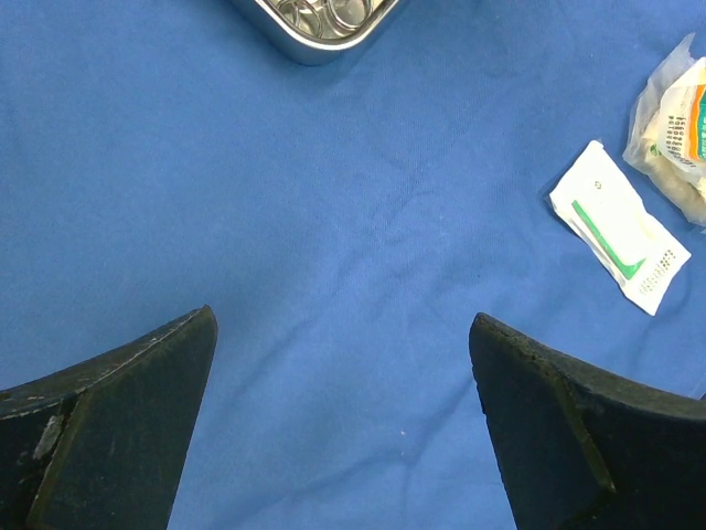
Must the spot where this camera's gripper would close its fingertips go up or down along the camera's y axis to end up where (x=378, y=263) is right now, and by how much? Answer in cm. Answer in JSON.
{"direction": "up", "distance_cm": 2.2}

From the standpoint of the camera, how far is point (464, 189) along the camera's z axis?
10.88 inches

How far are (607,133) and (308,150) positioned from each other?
0.21 meters

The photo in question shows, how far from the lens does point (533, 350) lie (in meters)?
0.10

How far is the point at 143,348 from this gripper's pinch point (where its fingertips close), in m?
0.06

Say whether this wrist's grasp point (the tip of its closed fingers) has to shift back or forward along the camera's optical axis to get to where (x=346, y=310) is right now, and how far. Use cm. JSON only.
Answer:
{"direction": "forward", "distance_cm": 11.3}

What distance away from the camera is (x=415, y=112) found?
26.5 centimetres

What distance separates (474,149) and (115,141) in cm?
21.0

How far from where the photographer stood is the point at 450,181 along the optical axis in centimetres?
27.3

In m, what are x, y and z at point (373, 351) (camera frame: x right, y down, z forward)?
(0.018, 0.052, 0.269)

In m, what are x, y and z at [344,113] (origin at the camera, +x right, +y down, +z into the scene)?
(0.000, -0.091, 0.255)

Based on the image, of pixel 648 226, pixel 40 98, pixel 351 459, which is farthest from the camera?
pixel 648 226

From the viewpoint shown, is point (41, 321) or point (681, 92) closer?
point (41, 321)

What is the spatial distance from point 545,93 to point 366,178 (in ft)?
0.45

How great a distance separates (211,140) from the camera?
23.8 cm

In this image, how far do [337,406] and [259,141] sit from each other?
0.16 meters

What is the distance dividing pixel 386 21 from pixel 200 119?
0.12 meters

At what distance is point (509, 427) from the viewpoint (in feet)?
0.37

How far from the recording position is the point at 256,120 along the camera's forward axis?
24.3 centimetres

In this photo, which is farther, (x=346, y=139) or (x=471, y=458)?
(x=471, y=458)

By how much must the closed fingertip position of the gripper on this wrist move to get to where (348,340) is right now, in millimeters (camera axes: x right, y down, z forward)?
(4, 25, 115)

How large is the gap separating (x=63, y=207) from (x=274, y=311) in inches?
4.84

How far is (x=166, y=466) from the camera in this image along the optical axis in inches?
4.35

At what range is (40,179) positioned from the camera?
218 mm

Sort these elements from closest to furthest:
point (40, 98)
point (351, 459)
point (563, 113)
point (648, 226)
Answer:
1. point (40, 98)
2. point (351, 459)
3. point (563, 113)
4. point (648, 226)

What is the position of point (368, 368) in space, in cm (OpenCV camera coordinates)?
(1.5, 6.2, 26.9)

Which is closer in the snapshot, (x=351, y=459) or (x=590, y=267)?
(x=351, y=459)
